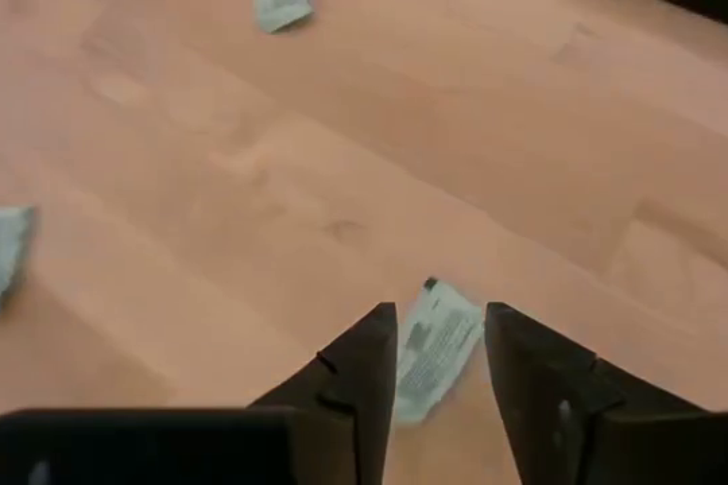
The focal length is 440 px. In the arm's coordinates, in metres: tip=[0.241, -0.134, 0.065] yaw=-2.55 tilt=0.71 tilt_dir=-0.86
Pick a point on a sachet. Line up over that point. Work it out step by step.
Sachet: pixel (438, 345)
Going straight down, the gripper lands at: (442, 354)
Offset right in the picture ≈ -0.001 m
Offset up in the picture ≈ 0.004 m
Picture right, in the arm's axes = (cos(yaw), sin(yaw)) = (cos(-2.55), sin(-2.55)) = (-0.830, -0.558)
Picture up, in the arm's axes = (-sin(yaw), cos(yaw)) = (0.558, -0.830)
Move = offset right · picture right + offset up · picture up = -0.001 · (-0.830, -0.558) + 0.004 · (0.558, -0.830) = (0.003, -0.003) m
New position = tip + move = (0.241, -0.134) + (0.003, -0.003) = (0.244, -0.137) m
Length of the move = √(0.003² + (-0.003)²) = 0.004 m
Lined up before moving (within 0.02 m)? 0.004 < 0.02, so yes
